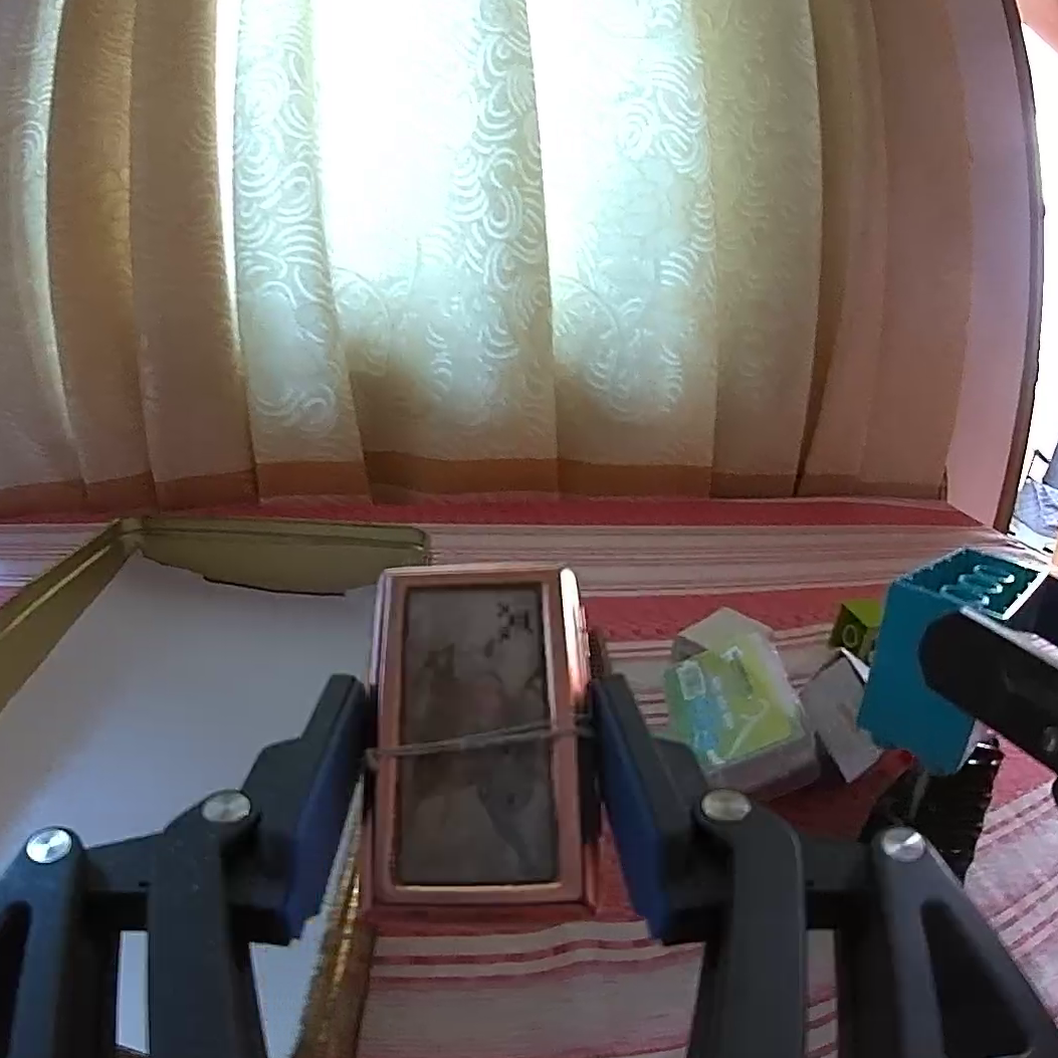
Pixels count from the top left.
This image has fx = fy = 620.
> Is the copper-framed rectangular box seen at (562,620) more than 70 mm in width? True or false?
False
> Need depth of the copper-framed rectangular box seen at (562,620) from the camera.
120 mm
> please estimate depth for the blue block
110 mm
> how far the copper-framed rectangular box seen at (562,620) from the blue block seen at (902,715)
84 mm
